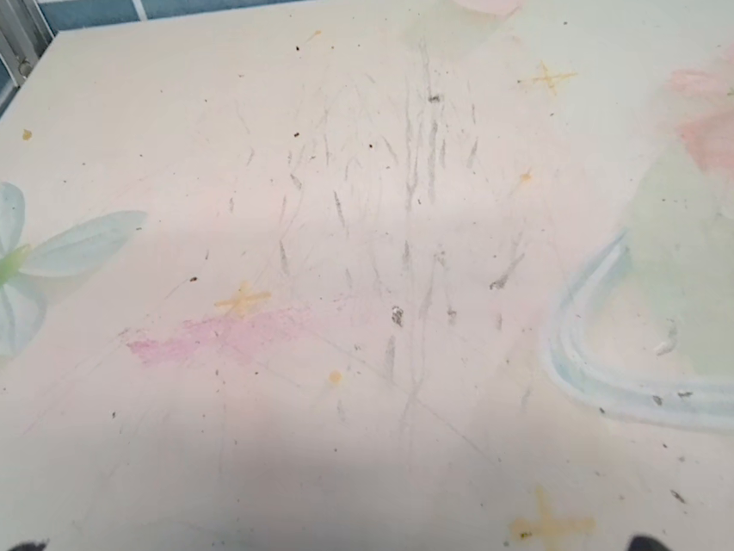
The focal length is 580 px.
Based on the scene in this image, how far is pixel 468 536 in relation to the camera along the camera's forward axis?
7.22 inches

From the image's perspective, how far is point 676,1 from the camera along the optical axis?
0.347 meters

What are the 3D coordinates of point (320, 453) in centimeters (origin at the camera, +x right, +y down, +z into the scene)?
(-1.7, 5.6, 20.3)

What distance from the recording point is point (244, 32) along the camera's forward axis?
15.30 inches

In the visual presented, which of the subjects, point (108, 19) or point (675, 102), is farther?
point (108, 19)

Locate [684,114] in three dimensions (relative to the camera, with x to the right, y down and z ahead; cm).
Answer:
(15.3, -7.4, 28.5)

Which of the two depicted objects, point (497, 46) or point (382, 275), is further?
point (497, 46)

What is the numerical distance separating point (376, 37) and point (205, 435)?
257mm

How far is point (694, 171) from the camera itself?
262 millimetres

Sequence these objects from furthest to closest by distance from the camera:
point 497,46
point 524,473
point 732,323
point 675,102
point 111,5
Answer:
point 111,5 > point 497,46 > point 675,102 > point 732,323 > point 524,473

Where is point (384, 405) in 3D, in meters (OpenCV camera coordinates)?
(0.005, 0.042, 0.210)

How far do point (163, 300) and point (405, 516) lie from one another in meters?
0.133

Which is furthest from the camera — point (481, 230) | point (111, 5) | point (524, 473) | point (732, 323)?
point (111, 5)

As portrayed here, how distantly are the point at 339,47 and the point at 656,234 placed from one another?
21.7cm

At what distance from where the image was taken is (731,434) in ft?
0.637

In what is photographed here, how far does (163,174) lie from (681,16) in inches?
12.17

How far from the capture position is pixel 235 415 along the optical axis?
0.215 meters

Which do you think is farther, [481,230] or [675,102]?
[675,102]

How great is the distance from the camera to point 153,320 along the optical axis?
244 millimetres

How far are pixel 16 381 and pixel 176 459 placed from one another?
85 mm

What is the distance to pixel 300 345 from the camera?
0.229 m

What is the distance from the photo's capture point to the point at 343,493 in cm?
19.4

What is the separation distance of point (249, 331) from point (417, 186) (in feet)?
0.334
